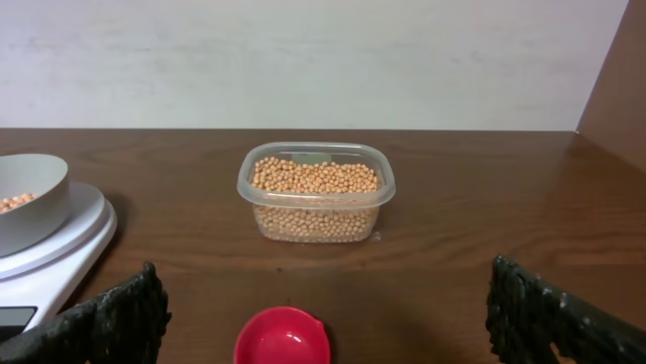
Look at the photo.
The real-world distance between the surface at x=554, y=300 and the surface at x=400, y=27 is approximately 0.54 m.
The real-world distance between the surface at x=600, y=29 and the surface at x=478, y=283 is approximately 0.54 m.
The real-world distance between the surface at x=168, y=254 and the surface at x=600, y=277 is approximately 0.43 m.
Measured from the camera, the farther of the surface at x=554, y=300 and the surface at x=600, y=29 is the surface at x=600, y=29.
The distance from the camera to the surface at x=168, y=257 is 0.33 m.
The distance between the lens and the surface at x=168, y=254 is 0.33 m.
